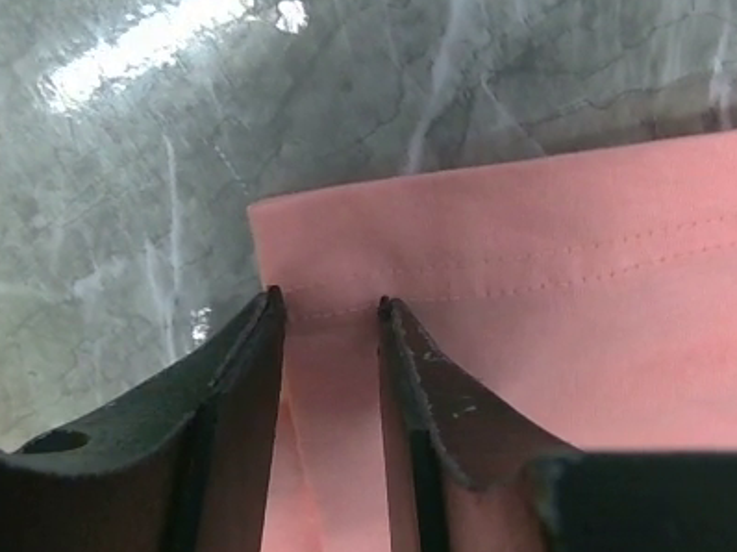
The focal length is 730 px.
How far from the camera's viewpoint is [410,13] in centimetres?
13.4

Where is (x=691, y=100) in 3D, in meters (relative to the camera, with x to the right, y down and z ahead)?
(0.065, -0.035, 0.143)

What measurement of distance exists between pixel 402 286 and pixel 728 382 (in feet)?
0.244

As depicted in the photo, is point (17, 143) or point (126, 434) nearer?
point (126, 434)

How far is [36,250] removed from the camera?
0.148 metres

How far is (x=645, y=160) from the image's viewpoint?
0.465 ft

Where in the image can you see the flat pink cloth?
[658, 276]

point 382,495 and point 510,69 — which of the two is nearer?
point 510,69

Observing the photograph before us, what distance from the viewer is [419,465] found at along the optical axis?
67 millimetres

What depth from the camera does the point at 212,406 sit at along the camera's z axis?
0.290 feet

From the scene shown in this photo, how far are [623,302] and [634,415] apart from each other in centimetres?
2.7

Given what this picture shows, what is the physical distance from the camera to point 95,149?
0.140 metres

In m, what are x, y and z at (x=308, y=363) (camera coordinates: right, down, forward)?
(-0.013, 0.018, 0.155)

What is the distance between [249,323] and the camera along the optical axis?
0.124 metres

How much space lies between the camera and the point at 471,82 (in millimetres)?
139

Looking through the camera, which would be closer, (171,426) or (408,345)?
(171,426)

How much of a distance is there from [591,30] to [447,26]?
1.11 inches
